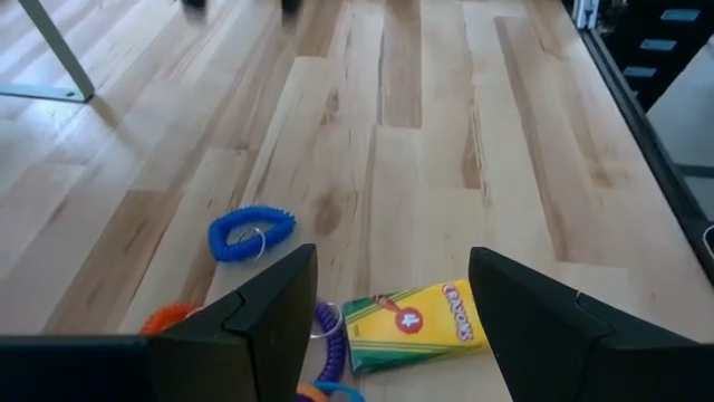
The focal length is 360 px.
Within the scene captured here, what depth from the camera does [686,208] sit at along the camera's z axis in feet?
0.865

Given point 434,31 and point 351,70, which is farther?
point 434,31

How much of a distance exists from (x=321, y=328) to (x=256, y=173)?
13.5cm

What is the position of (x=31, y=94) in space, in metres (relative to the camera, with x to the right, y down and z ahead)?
(-0.309, -0.103, 0.337)

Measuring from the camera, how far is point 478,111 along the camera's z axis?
0.331m

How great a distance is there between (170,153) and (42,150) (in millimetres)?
106

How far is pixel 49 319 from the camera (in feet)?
0.692

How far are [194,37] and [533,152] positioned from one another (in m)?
0.377

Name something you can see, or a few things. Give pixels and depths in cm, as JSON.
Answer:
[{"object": "yellow crayon box", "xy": [413, 324], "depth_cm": 19.9}]

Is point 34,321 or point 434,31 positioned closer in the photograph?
point 34,321

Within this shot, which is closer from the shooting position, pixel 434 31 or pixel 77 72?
pixel 77 72

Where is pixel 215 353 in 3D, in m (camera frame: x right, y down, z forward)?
(-0.019, 0.020, 0.048)

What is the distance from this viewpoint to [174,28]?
1.368 feet

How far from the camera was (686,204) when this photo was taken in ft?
0.872

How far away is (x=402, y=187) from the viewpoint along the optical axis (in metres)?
0.275

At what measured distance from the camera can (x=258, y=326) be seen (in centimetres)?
6.2

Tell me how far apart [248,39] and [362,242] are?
0.292m

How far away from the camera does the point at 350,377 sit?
0.194 m
